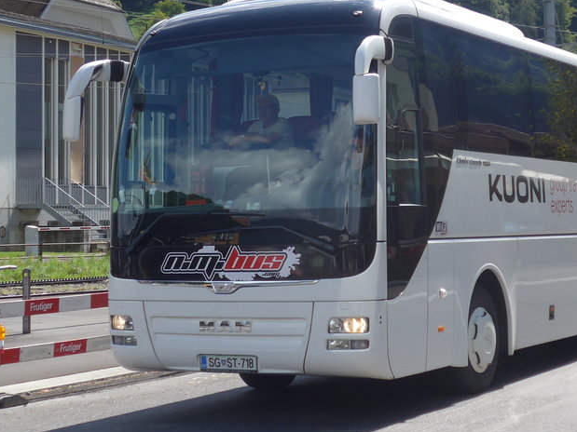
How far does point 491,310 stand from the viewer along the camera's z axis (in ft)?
35.4

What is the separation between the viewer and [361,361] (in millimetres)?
8586

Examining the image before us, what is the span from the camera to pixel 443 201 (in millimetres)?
9806

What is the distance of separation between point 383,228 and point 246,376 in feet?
9.66

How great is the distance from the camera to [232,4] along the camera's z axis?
10007mm

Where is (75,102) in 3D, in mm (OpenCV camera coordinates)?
(-1823, -972, 9670)

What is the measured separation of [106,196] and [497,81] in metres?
38.3

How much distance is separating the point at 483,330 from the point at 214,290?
9.65 ft

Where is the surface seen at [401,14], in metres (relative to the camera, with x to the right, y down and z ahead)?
(0.95, -1.69, 9.42)

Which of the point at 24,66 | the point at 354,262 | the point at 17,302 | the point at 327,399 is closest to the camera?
the point at 354,262

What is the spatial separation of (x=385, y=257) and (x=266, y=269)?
931 mm

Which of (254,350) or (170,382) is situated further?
(170,382)

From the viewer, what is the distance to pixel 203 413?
32.7 feet

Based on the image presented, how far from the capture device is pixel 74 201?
46357 millimetres

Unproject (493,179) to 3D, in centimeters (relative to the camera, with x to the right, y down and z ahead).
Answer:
(198, -36, 1090)

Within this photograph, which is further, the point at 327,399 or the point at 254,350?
the point at 327,399

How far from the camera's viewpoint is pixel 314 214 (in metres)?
8.70

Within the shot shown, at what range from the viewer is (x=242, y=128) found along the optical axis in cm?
905

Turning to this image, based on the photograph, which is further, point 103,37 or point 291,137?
point 103,37

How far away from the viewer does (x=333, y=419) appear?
956cm

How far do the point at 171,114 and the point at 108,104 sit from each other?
39491 millimetres

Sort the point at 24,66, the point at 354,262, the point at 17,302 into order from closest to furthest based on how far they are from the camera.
1. the point at 354,262
2. the point at 17,302
3. the point at 24,66

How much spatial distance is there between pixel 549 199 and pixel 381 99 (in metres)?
4.08
